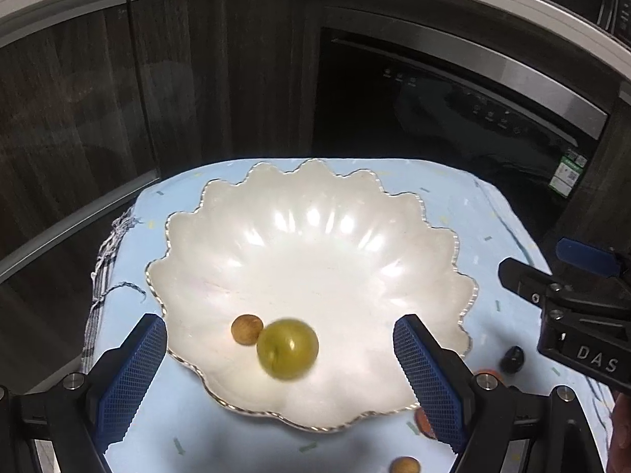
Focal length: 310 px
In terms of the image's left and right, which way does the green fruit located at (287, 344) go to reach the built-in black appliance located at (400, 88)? right
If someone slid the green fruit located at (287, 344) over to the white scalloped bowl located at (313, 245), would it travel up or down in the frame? up
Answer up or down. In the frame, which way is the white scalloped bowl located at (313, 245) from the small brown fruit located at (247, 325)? up
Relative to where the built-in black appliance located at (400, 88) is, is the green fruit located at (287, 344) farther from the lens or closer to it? closer
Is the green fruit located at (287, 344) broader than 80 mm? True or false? false
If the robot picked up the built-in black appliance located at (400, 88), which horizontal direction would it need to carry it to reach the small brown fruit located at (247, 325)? left
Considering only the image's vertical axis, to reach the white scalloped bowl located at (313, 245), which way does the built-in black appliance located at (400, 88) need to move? down
